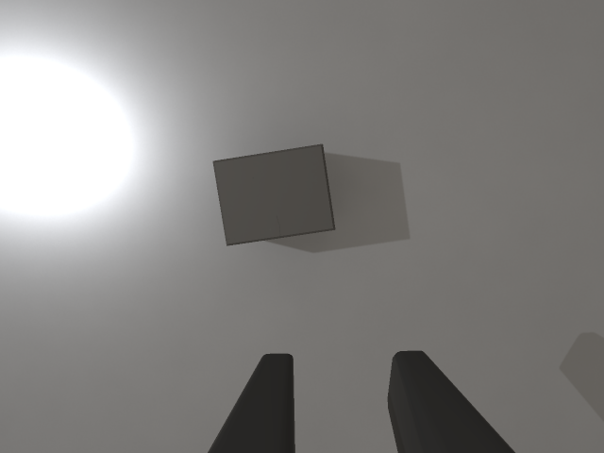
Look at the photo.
### How far is the point at (425, 215) from me, looking through this camera? Tell me briefly.
Depth: 21 centimetres.

### How far is the block @ (274, 194) from me, looking through this camera? Tell me briefly.
Depth: 17 centimetres.

### How far is the point at (436, 140) from me, looking through this camera? Tell me briefly.
Depth: 20 centimetres.

### How far is the point at (568, 248) from me, looking through this camera? Tell me briefly.
Depth: 21 centimetres.

### How far is the point at (111, 400) from me, looking through this camera? Tell me briefly.
Depth: 22 centimetres.

